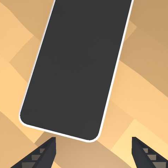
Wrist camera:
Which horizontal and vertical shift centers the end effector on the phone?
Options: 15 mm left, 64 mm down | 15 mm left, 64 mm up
15 mm left, 64 mm up
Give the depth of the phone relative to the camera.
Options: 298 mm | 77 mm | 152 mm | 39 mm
152 mm
